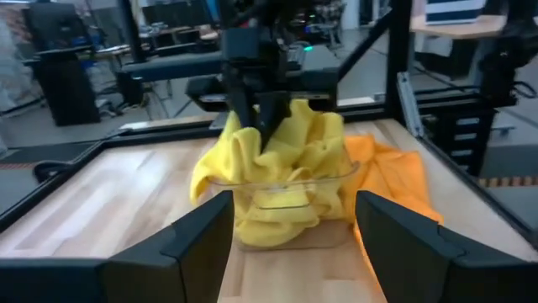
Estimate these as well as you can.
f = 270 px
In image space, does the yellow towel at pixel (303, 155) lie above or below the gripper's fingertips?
Above.
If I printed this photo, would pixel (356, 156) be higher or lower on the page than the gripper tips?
Higher.
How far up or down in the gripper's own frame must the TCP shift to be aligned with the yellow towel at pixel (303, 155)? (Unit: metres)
0.06 down
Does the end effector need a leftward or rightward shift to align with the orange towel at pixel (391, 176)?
right
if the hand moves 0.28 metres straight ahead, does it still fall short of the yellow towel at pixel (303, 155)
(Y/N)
N.
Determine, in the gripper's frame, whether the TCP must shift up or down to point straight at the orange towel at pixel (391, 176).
down
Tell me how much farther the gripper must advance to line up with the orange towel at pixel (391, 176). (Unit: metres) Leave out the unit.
0.28
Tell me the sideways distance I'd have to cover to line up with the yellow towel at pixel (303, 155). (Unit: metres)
0.03 right
